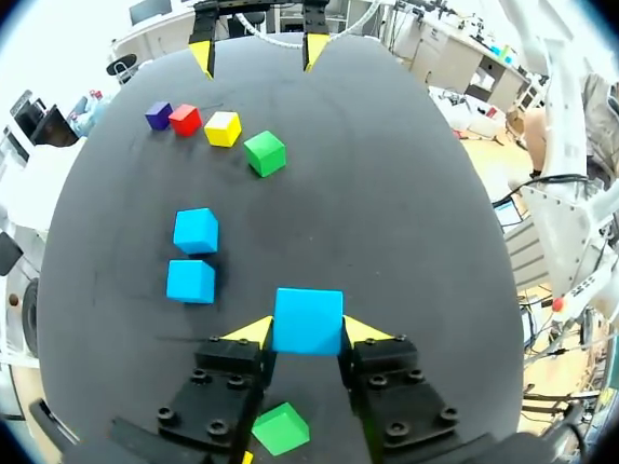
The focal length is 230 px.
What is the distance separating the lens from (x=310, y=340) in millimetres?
94

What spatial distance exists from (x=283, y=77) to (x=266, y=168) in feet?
0.726

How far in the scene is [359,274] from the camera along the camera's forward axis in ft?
0.628

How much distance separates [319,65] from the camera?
34.2 centimetres

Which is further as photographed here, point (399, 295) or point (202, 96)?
point (202, 96)

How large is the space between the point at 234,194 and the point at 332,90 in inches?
9.08

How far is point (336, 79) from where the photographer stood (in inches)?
12.61

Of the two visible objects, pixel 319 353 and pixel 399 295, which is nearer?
pixel 319 353

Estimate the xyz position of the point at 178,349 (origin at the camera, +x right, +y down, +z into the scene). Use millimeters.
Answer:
(-113, 102, 155)

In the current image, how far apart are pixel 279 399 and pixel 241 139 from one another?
27.3 cm

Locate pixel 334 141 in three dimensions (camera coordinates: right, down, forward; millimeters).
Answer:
(30, -107, 254)

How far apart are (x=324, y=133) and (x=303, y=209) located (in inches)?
4.42

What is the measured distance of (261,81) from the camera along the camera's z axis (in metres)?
0.310

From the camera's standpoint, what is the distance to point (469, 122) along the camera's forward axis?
134.5 cm

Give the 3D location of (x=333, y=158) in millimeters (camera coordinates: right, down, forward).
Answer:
(26, -82, 243)

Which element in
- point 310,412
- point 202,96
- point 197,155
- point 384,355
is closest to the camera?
point 384,355

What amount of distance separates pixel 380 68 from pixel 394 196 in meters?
0.325

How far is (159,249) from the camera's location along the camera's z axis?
0.622ft

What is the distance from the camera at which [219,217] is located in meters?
0.207

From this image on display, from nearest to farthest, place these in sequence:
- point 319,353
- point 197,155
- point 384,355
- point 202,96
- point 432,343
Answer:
point 384,355 → point 319,353 → point 432,343 → point 197,155 → point 202,96

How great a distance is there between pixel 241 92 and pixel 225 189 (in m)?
0.191

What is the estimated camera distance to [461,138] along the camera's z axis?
1.430 metres

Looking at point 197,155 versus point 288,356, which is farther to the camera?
point 197,155
